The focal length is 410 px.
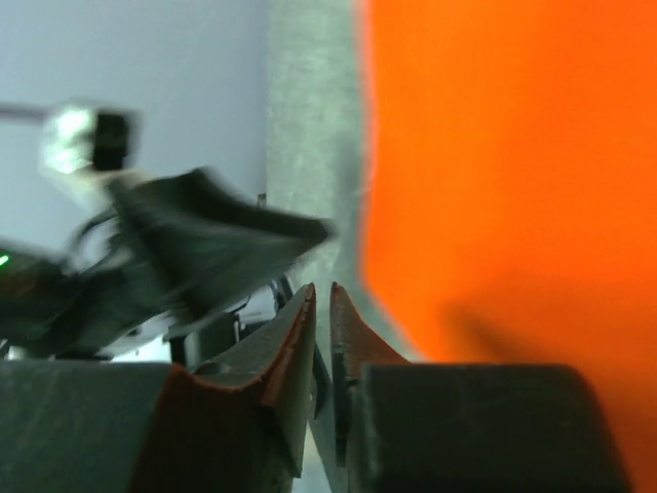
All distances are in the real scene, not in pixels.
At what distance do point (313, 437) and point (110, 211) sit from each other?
39.0 centimetres

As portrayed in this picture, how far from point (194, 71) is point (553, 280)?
578 millimetres

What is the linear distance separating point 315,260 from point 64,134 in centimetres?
24.2

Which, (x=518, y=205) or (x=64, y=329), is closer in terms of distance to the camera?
(x=518, y=205)

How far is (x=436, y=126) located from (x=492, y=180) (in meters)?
0.040

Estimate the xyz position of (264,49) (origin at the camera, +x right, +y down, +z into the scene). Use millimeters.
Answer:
(-103, -278, 571)

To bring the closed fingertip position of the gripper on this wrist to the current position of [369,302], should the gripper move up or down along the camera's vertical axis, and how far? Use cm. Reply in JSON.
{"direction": "down", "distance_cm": 2.3}

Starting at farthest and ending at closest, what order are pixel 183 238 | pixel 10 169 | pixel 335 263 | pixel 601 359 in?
pixel 10 169 > pixel 335 263 > pixel 183 238 > pixel 601 359

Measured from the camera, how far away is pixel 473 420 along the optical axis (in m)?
0.031

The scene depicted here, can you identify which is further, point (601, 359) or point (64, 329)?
point (64, 329)

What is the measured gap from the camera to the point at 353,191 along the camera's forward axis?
30.1 cm

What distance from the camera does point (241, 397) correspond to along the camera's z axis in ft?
0.204

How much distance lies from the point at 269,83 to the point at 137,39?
18.0 centimetres

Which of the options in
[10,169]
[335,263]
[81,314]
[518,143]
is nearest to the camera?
[518,143]

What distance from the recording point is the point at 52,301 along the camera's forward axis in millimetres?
258

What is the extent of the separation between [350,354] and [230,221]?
0.733 feet

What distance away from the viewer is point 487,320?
136mm

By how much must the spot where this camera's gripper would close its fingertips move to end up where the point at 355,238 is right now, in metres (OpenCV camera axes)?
(0.020, -0.023, 0.157)

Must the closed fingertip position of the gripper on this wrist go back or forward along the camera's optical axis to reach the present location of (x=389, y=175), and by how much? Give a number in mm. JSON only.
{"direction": "forward", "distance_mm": 52}

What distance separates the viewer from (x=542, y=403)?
0.031m

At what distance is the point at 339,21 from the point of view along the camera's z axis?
0.958 feet

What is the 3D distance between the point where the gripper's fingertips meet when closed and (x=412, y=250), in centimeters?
5.3

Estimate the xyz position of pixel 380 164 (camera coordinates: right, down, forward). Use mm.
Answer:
(23, -42, 210)

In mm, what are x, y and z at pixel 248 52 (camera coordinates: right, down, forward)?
(-125, -273, 570)

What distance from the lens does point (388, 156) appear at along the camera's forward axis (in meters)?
0.202

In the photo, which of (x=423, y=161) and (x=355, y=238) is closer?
(x=423, y=161)

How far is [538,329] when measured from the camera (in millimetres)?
119
